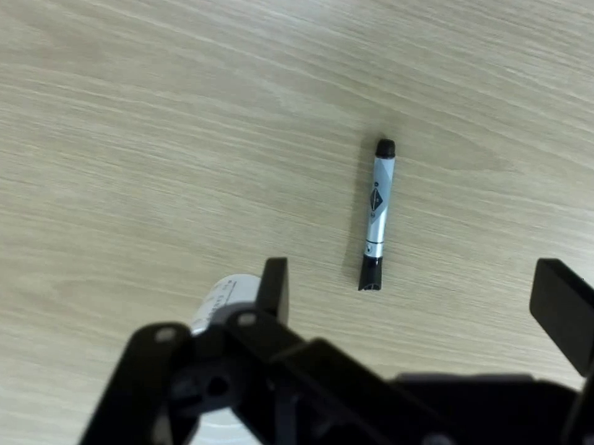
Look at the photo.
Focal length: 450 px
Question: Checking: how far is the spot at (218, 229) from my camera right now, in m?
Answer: About 0.392 m

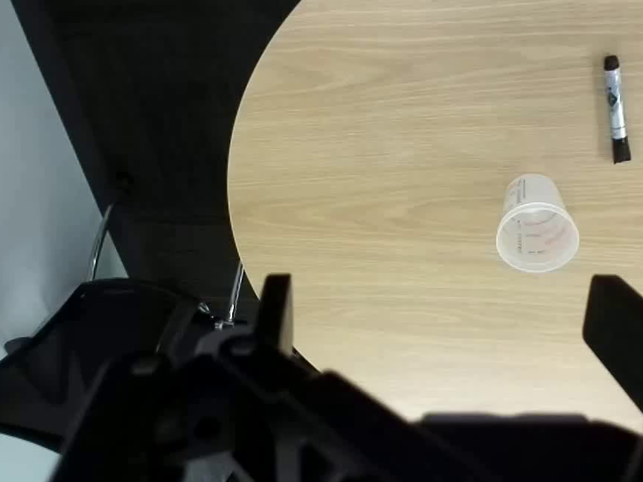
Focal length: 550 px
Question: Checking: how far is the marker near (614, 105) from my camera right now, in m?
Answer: About 0.629 m

